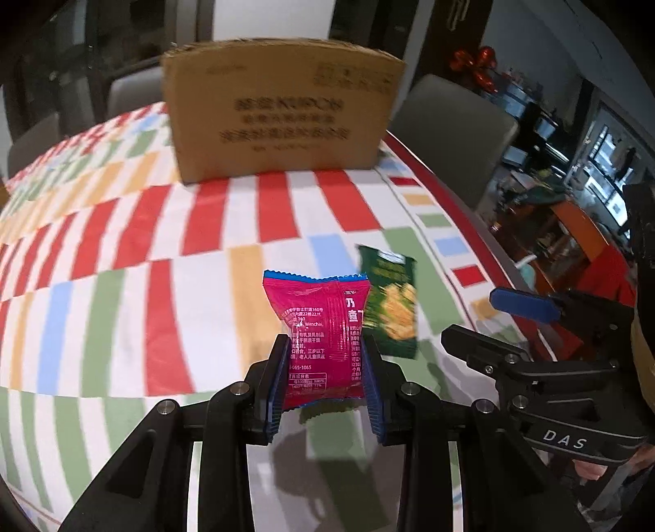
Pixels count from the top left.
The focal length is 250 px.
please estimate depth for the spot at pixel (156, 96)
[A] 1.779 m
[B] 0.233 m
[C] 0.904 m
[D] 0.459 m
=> D
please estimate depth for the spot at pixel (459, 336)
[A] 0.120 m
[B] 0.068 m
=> A
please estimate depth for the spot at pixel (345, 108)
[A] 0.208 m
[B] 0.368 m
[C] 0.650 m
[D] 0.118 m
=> A
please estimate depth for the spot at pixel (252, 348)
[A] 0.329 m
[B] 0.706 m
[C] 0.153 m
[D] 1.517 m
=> C
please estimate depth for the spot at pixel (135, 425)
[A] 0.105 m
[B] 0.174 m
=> A
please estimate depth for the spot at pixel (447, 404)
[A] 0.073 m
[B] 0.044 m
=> A
